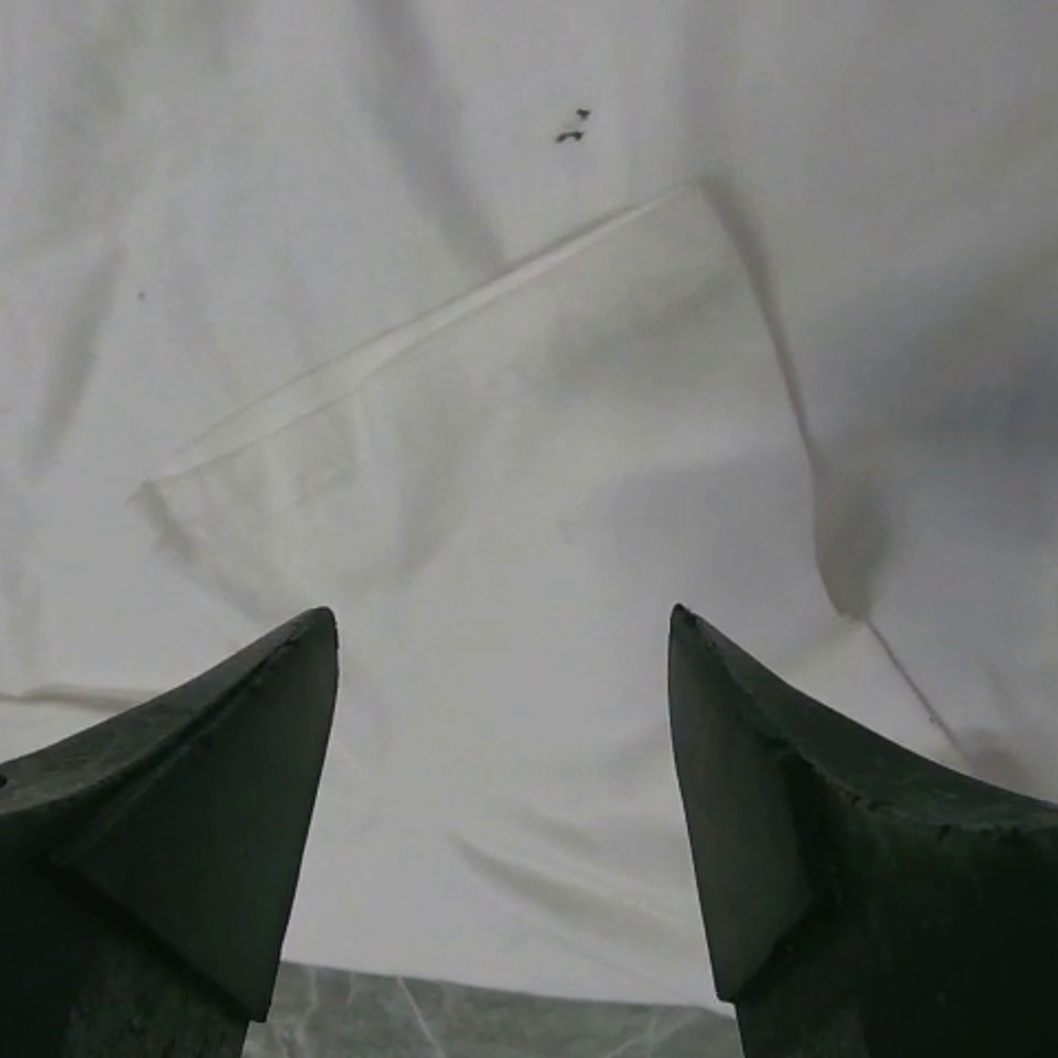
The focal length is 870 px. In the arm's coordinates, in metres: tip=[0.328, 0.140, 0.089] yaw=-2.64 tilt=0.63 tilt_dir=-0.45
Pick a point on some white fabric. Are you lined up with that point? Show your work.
White fabric: at (102, 221)
Going straight down, the gripper lands at: (631, 495)
Offset right in the image ≈ -0.158 m
Offset up in the image ≈ 0.064 m
Image right, in the arm's axes = (cos(yaw), sin(yaw)) = (cos(-2.64), sin(-2.64)) = (-0.877, -0.481)
Image up, in the arm's axes = (-sin(yaw), cos(yaw)) = (0.481, -0.877)
Move = offset right × image right + offset up × image up = -0.158 × (-0.877, -0.481) + 0.064 × (0.481, -0.877) = (0.169, 0.020) m
Goal = tip + move = (0.328, 0.140) + (0.169, 0.020) = (0.497, 0.160) m
Distance to move = √(0.169² + 0.020²) = 0.170 m
Lined up (within 0.02 m)? 0.170 ≥ 0.02, so no
